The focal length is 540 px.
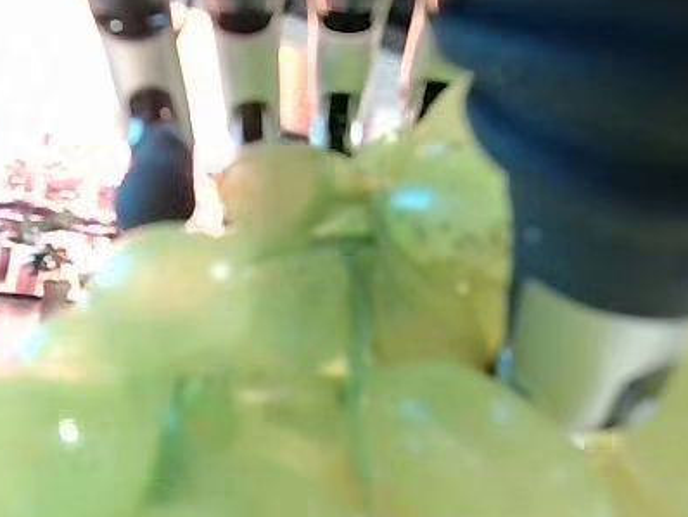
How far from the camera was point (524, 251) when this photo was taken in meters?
0.066

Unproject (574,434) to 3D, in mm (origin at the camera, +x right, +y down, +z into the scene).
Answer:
(31, 24, 76)

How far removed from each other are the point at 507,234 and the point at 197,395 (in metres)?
0.051

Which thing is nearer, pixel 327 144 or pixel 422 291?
pixel 422 291

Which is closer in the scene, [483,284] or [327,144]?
[483,284]

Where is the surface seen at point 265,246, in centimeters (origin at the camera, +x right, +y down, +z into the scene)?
(-1.3, -0.2, 9.0)

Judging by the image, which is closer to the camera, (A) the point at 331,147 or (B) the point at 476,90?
(B) the point at 476,90

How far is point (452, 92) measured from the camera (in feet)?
0.317

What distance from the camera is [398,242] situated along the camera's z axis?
0.093 m

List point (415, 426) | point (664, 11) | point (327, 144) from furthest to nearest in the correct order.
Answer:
1. point (327, 144)
2. point (415, 426)
3. point (664, 11)

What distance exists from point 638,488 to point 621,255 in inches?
1.89

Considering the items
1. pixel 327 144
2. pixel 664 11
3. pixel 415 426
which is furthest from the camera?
pixel 327 144

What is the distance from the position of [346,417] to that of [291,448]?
0.010 m

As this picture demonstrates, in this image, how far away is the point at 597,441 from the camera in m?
0.083

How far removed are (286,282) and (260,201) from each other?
0.065ft

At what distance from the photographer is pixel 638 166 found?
5.4 cm

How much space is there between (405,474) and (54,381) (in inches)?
1.85

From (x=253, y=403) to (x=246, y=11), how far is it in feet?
0.259

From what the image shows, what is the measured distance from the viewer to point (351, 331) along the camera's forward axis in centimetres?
8.7

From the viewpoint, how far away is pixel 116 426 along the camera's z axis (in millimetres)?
61

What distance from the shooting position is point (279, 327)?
80 mm

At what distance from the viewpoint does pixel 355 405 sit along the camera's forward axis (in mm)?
79

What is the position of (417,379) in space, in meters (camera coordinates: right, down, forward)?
(0.010, 0.017, 0.076)
